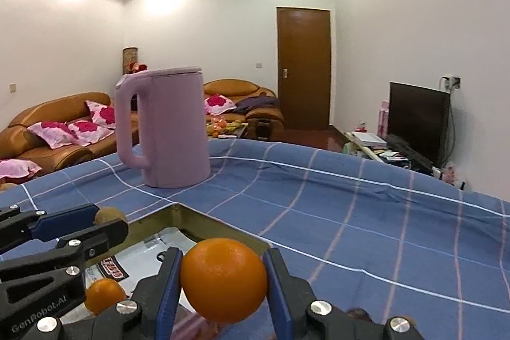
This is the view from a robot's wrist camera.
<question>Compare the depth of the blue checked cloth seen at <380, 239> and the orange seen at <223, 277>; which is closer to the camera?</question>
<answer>orange</answer>
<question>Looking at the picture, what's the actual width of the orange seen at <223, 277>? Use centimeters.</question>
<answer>3.3</answer>
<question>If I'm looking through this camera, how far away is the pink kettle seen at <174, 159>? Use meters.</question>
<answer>0.480</answer>
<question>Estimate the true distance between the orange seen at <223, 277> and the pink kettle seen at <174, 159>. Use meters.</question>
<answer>0.399</answer>
